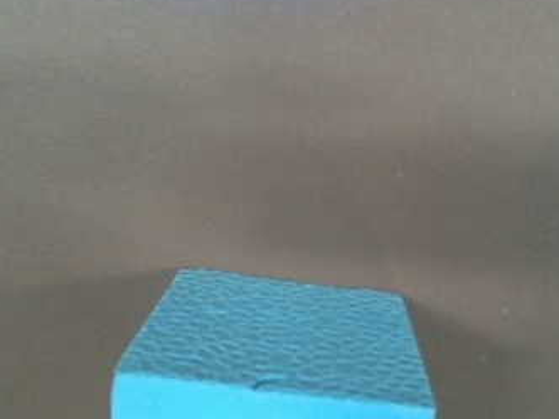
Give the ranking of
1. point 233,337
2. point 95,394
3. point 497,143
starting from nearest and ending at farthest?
point 233,337 < point 497,143 < point 95,394

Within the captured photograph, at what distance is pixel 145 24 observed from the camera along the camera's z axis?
0.16m

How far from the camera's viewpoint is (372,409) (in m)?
0.12

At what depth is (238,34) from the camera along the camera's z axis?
15.8 centimetres

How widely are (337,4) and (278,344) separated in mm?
79

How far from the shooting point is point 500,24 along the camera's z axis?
15.2 cm

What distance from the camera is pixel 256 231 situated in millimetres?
170

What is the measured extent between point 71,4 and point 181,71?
0.03 m

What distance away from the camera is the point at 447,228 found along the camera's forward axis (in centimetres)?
16.5

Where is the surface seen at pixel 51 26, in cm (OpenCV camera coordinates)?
(-5.4, -4.3, 16.1)

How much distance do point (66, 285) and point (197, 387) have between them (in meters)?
0.07

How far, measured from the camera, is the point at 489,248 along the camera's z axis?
0.17 m

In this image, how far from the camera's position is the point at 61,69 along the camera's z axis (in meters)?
0.16

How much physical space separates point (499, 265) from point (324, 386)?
6.9 centimetres

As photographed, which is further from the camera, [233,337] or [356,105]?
[356,105]

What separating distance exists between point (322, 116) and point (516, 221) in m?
0.06

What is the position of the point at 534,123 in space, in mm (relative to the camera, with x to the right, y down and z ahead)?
(62, -21, 157)

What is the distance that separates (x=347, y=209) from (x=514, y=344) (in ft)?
0.19

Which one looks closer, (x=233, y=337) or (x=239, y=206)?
(x=233, y=337)

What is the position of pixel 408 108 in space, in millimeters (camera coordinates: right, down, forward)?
(31, -24, 159)

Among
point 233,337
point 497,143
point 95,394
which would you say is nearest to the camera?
point 233,337

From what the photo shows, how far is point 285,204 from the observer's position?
16.7cm
